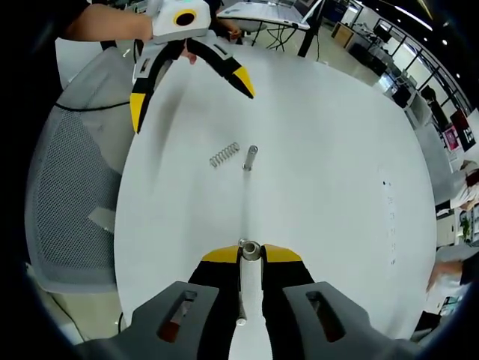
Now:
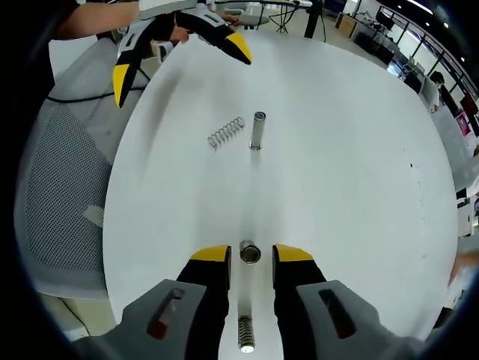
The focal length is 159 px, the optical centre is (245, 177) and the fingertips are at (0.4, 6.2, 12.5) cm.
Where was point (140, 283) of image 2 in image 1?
[147, 278]
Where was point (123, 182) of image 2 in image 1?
[134, 191]
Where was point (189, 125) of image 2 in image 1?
[193, 146]
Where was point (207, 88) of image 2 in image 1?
[208, 111]
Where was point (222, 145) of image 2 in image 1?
[221, 165]
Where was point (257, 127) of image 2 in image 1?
[251, 156]
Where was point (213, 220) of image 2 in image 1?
[212, 227]
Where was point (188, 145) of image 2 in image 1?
[193, 164]
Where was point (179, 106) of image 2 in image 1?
[183, 126]
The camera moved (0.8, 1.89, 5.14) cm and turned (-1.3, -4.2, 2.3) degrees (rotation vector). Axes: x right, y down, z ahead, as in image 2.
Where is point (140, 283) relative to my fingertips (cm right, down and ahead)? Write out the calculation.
Match in image 1: (147, 278)
Lens distortion: too large to triangulate
Estimated depth ≈ 13.2 cm
Right of the camera ≈ -13.3 cm
Down from the camera ≈ 13.4 cm
Offset = (right, down, depth) - fingertips = (-13.3, 13.4, 13.2) - (0.4, 6.2, 12.5) = (-13.7, 7.2, 0.7) cm
Between the fingers? no
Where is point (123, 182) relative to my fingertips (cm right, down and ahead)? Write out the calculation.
Match in image 1: (134, 191)
Lens distortion: too large to triangulate
Estimated depth ≈ 17.7 cm
Right of the camera ≈ -17.4 cm
Down from the camera ≈ 0.8 cm
Offset = (right, down, depth) - fingertips = (-17.4, 0.8, 17.7) - (0.4, 6.2, 12.5) = (-17.8, -5.4, 5.2) cm
Between the fingers? no
